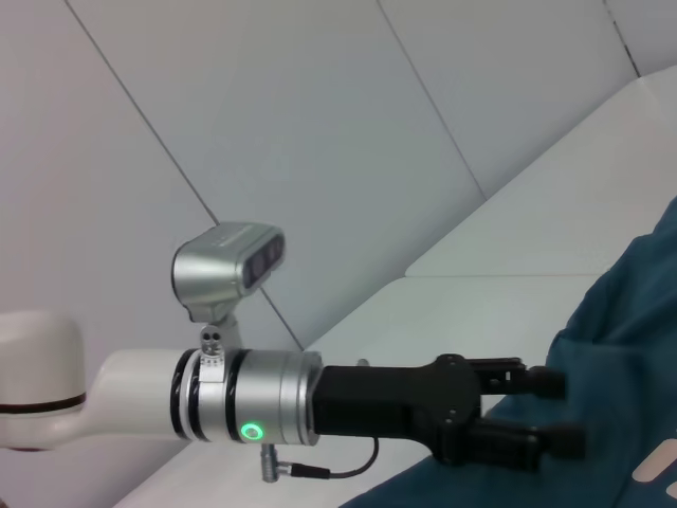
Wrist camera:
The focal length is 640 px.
<question>Need depth of point x=477, y=338 from the camera.</question>
<answer>62.5 centimetres</answer>
<question>Need depth of point x=219, y=395 from the camera.</question>
<answer>40.2 centimetres</answer>
<question>Need depth of point x=113, y=86 from the camera.</question>
<answer>79.3 centimetres</answer>
<question>Need depth of point x=618, y=163 from the camera.</question>
<answer>82.6 centimetres</answer>
<question>Need depth of point x=331, y=446 from the camera.</question>
<answer>60.3 centimetres</answer>
<question>Need depth of point x=19, y=424 from the camera.</question>
<answer>41.8 centimetres</answer>
<question>Does the gap between the lens and point x=226, y=156 exceed 200 centimetres?</question>
<answer>no</answer>
<question>Between point x=477, y=338 and point x=113, y=86, how far is it?</question>
<answer>53.1 centimetres</answer>
